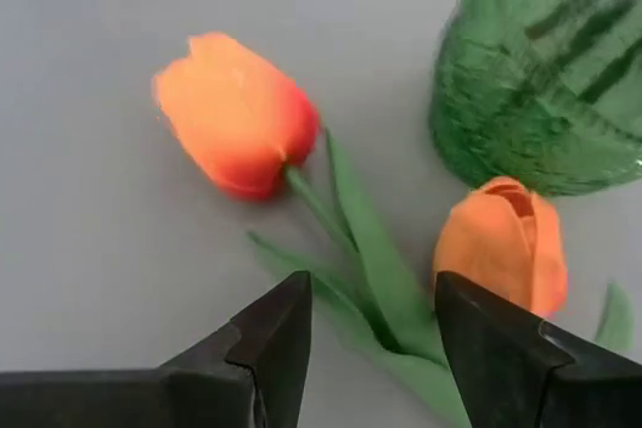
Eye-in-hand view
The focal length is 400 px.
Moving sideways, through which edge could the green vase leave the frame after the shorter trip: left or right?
right
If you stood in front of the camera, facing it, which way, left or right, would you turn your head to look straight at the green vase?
left
